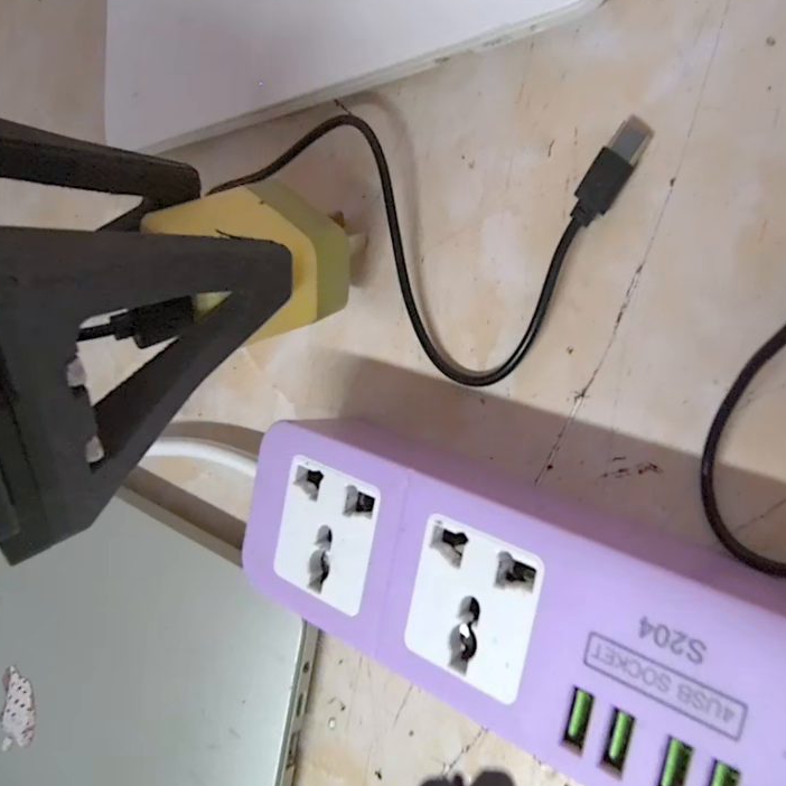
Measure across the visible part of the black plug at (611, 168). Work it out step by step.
True size: about 2.9 cm
Edge pixels: (577, 223), (642, 121)
Size in the image = sqrt((642 - 577)^2 + (223 - 121)^2) = 121 px
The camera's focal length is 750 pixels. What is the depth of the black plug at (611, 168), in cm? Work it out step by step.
Depth = focal length * true size / size in the image = 750 * 2.9 / 121 = 18.0 cm
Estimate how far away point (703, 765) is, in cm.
14.9
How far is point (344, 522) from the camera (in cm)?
20.2
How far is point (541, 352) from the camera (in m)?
0.205
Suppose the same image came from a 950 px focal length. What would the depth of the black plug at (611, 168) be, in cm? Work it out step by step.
Depth = focal length * true size / size in the image = 950 * 2.9 / 121 = 22.8 cm
